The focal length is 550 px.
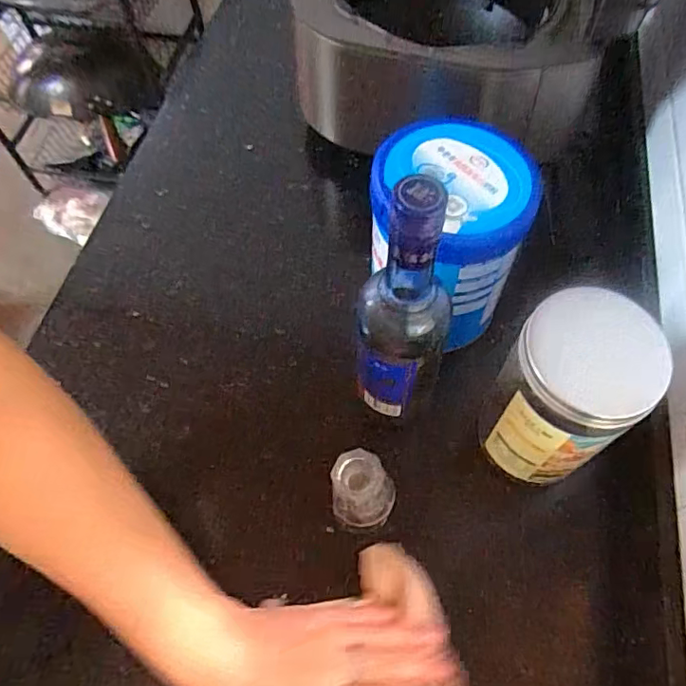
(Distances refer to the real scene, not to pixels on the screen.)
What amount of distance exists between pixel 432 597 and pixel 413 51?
479mm

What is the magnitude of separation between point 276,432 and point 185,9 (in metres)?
1.296

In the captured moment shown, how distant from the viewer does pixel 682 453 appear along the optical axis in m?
0.400

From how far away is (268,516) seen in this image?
24.19 inches

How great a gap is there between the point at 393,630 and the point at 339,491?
112mm

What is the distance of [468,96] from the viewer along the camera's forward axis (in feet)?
1.764

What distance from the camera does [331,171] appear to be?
0.656 meters

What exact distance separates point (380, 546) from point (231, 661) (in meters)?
0.130

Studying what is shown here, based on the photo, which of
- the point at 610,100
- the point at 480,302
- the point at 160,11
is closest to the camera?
the point at 480,302

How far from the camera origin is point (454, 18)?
695 mm

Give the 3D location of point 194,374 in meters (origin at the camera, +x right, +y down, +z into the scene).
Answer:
(-0.143, 0.030, 0.560)

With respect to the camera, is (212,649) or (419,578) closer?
(212,649)

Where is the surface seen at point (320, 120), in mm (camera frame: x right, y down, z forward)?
(-24, -257, 630)

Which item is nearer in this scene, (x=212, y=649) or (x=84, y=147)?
(x=212, y=649)

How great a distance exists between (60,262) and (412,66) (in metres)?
1.459

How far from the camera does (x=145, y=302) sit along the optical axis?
1.877 ft

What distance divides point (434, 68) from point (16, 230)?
5.086 feet

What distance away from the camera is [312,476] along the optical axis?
0.613 meters

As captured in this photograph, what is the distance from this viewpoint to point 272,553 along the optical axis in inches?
24.48

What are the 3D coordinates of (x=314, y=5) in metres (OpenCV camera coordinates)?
(-0.025, -0.323, 0.521)

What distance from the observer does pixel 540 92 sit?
538 mm

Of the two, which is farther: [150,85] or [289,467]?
[150,85]

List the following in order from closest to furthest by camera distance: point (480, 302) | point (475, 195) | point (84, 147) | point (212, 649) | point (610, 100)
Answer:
point (212, 649) → point (475, 195) → point (480, 302) → point (610, 100) → point (84, 147)
